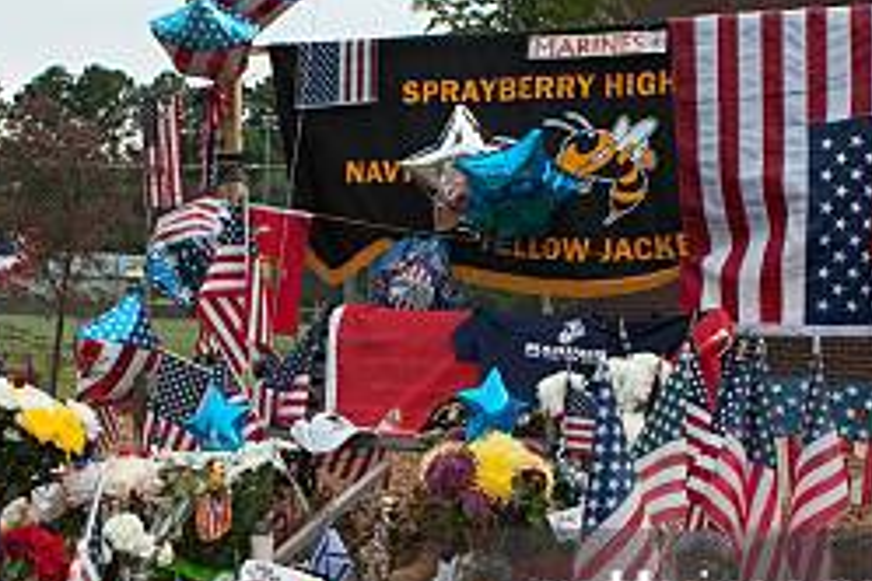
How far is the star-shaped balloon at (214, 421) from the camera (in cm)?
599.2
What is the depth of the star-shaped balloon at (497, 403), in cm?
629.7
